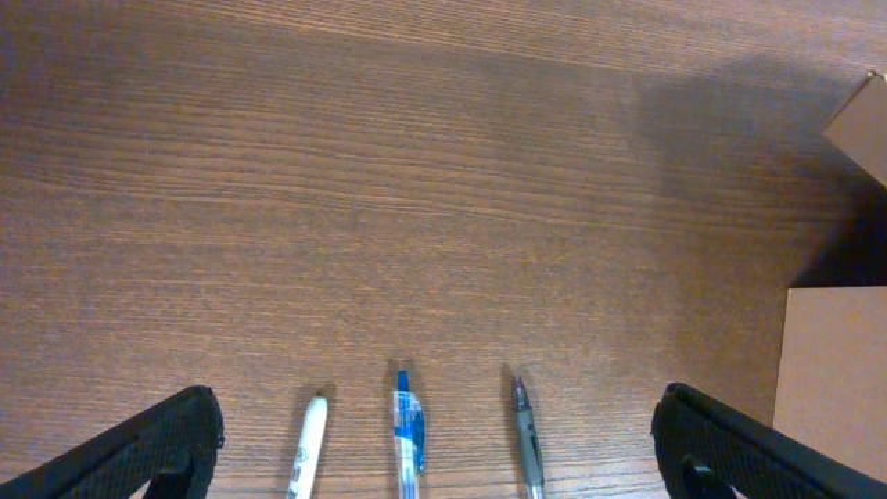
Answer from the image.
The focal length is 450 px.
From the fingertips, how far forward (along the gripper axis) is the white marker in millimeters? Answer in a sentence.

Along the tool axis, the white marker sits beyond the tool tip by 99mm.

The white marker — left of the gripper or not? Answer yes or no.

Yes

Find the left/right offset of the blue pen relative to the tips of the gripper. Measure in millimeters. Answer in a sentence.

The arm's lateral step to align the jaws with the blue pen is 19mm to the left.

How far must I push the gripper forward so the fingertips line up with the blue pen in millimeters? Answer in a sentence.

Along the tool axis, the blue pen sits beyond the tool tip by 105mm.

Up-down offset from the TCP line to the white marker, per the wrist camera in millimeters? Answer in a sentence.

On the wrist cam picture, the white marker is away from where the fingers aim, vertically, by 105mm down.

